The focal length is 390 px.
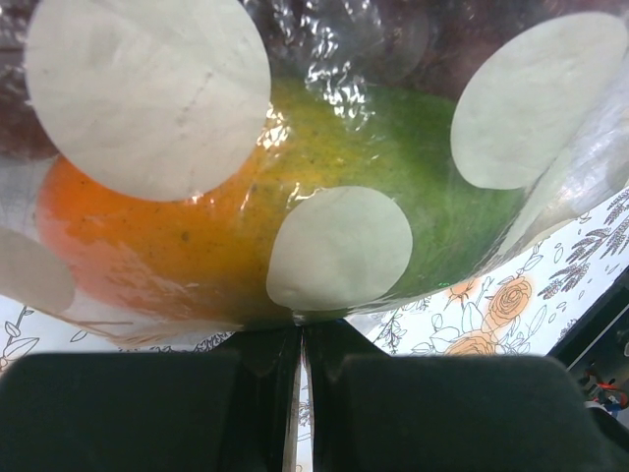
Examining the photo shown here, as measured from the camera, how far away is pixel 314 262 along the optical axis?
77 mm

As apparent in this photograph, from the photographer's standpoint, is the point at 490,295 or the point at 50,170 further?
the point at 490,295

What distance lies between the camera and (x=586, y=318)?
0.229 metres

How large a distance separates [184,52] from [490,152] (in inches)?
2.50

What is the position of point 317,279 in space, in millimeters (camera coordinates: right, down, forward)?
(2, 8, 80)

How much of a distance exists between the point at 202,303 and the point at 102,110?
42 mm

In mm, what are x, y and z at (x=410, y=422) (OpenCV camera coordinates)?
(8, 14, 30)

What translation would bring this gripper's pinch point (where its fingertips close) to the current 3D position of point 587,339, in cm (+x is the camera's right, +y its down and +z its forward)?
(17.6, 4.4, 8.8)

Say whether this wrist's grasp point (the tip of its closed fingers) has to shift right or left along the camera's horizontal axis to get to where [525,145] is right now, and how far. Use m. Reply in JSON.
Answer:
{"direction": "right", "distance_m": 0.049}

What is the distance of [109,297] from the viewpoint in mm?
83

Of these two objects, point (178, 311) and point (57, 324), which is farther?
point (57, 324)

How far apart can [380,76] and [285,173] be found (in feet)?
0.089

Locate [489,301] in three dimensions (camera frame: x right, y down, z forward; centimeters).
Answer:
(9.3, 3.1, 19.4)

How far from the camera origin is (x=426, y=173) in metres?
0.078

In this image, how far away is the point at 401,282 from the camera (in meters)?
0.087

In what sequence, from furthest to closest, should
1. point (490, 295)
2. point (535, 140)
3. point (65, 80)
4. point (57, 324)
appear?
point (490, 295) > point (57, 324) > point (535, 140) > point (65, 80)

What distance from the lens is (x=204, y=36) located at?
6.4cm

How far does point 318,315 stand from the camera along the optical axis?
8.7 cm

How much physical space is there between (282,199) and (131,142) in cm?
2.8

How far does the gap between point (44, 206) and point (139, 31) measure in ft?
0.117

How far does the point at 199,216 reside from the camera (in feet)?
0.235

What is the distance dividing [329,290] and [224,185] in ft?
0.100

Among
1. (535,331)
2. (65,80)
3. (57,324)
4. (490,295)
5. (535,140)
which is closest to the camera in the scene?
(65,80)

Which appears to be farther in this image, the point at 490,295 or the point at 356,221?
the point at 490,295

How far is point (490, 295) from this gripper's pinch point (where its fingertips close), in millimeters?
103

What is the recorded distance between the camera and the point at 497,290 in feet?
0.630

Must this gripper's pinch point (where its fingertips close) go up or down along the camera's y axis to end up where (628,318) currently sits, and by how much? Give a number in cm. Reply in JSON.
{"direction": "down", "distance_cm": 3.1}
